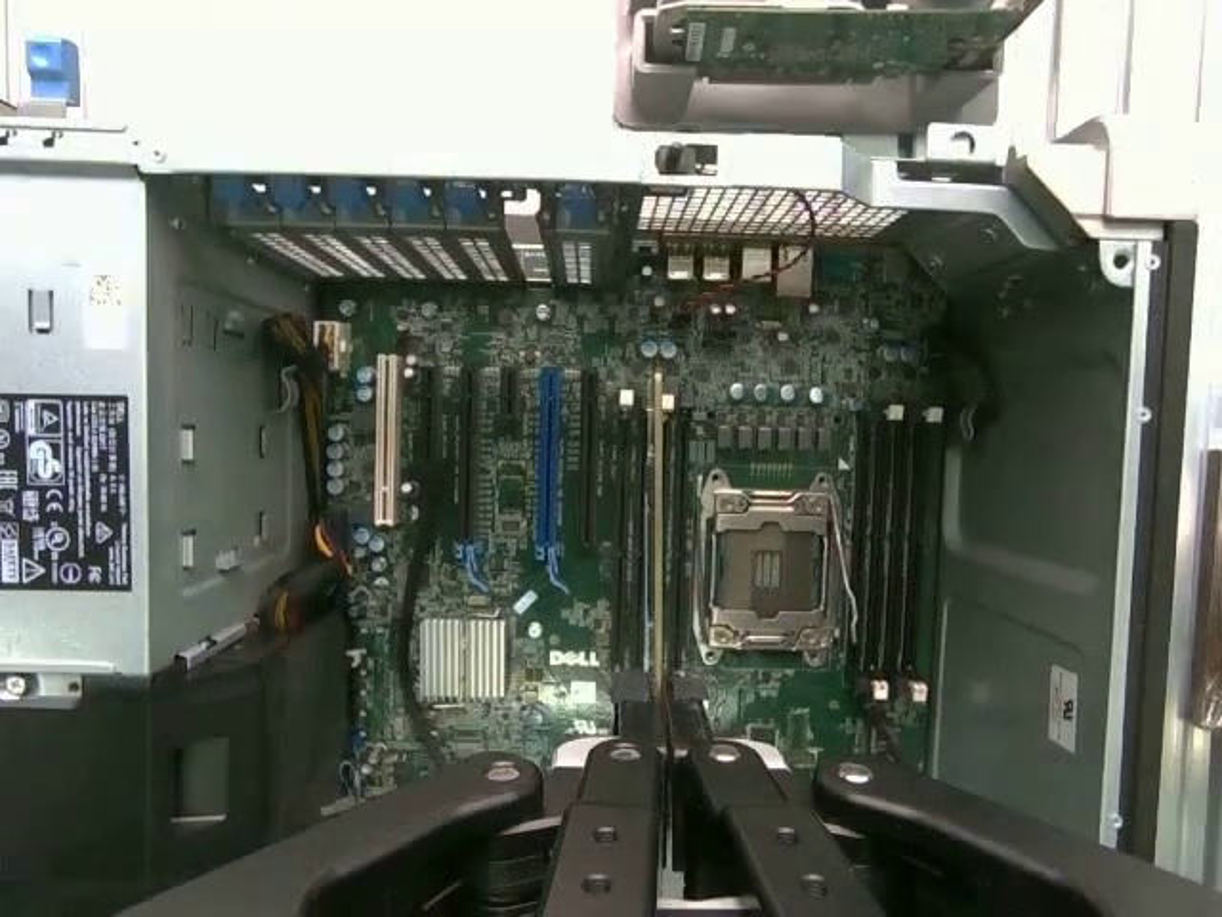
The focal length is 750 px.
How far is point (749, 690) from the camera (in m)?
0.399
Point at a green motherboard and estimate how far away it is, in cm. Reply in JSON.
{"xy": [527, 449], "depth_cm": 39.1}
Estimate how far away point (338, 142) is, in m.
0.234
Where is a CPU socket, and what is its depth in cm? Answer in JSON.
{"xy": [766, 593], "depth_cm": 39.4}
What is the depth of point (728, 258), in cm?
37.6
